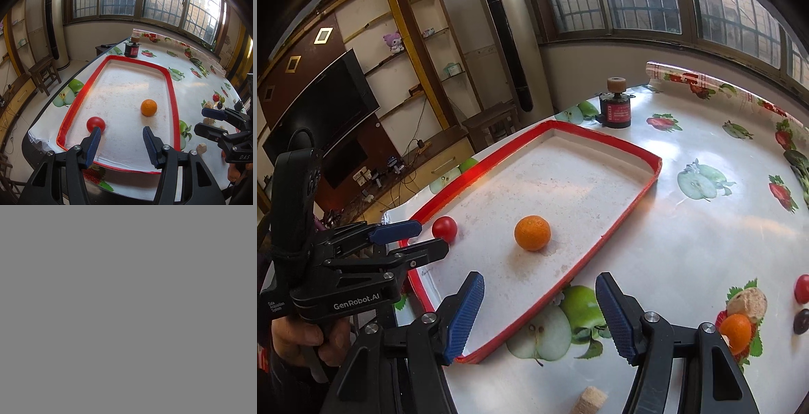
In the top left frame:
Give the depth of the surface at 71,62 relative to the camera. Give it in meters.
Looks like 1.740 meters.
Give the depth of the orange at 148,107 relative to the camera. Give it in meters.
Looks like 0.184 meters.
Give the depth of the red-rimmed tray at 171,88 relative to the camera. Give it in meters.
Looks like 0.234 meters.
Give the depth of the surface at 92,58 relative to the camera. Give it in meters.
Looks like 1.691 meters.
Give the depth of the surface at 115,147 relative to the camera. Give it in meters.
Looks like 0.155 meters.
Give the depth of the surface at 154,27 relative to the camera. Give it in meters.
Looks like 0.959 meters.
